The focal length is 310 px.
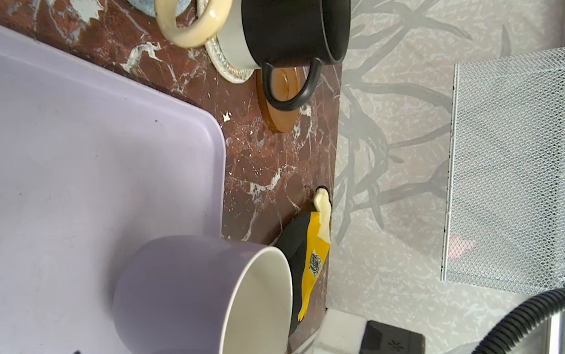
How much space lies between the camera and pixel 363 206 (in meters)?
0.73

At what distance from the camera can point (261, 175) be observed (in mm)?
393

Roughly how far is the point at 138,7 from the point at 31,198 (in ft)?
0.47

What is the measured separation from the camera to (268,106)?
14.97 inches

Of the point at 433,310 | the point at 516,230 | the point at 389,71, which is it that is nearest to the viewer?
the point at 516,230

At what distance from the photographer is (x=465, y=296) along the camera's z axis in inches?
25.30

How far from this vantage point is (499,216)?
0.63 metres

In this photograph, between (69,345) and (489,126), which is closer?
(69,345)

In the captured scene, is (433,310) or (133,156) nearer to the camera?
(133,156)

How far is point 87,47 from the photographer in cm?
18.1

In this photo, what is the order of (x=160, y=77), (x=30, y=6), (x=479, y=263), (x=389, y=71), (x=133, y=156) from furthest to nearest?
(x=389, y=71), (x=479, y=263), (x=160, y=77), (x=133, y=156), (x=30, y=6)

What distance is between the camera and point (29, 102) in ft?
0.48

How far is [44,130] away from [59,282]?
84mm

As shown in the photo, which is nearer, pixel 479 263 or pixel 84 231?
pixel 84 231

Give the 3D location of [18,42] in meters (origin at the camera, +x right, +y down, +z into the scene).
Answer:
(-0.132, -0.063, 0.138)

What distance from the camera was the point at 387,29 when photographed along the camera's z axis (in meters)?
0.75

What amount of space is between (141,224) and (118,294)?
5.4 centimetres

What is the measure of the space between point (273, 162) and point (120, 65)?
0.806 ft

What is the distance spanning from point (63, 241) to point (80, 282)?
0.091 ft

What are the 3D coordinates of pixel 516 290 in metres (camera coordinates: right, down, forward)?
(0.394, 0.186, 0.593)

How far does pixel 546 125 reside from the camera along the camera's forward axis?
60.5 cm

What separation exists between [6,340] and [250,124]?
286 millimetres

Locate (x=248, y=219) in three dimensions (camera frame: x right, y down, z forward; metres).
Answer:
(-0.044, 0.048, 0.366)
